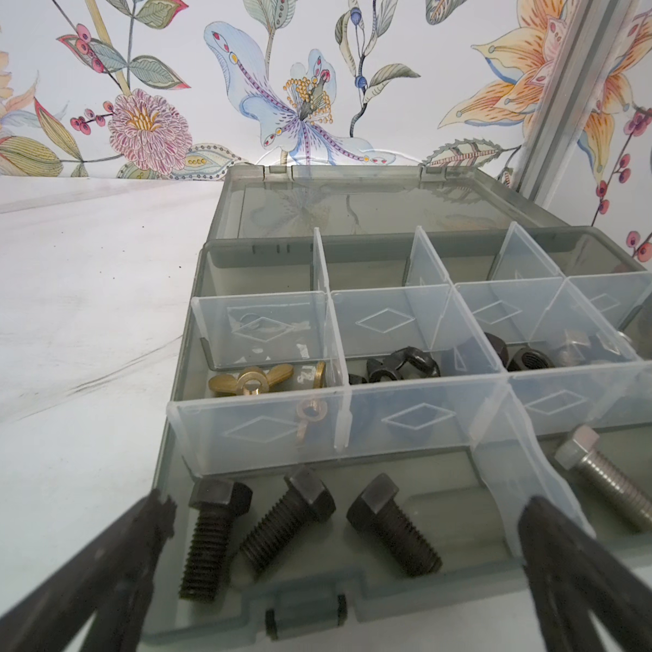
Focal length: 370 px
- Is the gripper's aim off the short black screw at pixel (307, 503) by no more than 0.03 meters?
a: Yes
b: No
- b
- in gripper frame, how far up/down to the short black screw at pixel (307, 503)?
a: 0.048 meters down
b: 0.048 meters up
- a
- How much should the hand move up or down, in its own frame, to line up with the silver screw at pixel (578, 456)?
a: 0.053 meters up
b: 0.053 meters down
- b
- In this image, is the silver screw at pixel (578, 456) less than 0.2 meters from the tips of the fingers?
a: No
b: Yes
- b
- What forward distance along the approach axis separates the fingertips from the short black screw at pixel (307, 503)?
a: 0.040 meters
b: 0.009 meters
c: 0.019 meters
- a
